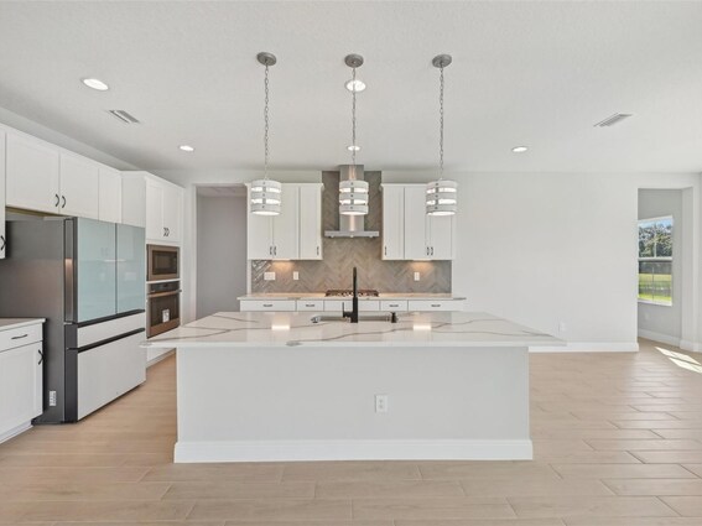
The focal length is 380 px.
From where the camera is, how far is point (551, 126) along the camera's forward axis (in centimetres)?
366

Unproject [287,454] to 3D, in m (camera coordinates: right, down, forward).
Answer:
(-0.41, 1.25, 2.46)

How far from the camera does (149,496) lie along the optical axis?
212cm

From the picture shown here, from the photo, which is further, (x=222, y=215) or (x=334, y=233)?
(x=222, y=215)

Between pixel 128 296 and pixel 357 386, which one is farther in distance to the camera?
pixel 128 296

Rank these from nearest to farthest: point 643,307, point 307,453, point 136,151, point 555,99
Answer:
point 307,453, point 555,99, point 136,151, point 643,307

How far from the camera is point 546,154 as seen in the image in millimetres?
4586

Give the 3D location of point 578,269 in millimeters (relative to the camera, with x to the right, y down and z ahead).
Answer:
(3350, 91, 5527)

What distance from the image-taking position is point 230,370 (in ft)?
8.12

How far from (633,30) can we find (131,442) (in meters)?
4.17

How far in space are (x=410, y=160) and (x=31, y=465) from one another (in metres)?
4.54

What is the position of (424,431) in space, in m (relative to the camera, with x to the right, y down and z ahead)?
(0.48, 1.11, 2.49)

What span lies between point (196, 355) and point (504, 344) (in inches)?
75.0

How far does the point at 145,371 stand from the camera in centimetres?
416

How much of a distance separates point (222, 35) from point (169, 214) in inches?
127

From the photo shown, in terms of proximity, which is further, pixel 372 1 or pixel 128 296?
pixel 128 296

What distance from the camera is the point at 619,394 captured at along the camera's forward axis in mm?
3707

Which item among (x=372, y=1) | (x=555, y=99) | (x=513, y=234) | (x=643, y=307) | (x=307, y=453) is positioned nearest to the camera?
(x=372, y=1)

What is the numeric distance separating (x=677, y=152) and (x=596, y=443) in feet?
12.4

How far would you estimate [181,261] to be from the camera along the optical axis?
521 cm

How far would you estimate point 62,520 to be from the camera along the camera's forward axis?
194cm

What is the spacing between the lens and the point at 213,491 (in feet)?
7.08

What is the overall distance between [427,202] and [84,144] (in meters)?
3.93
